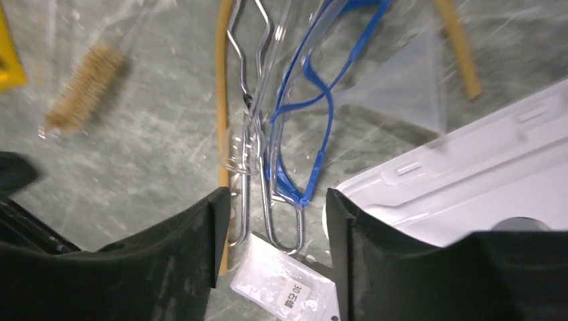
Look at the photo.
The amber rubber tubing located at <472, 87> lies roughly 13.8 centimeters from the fingertips.
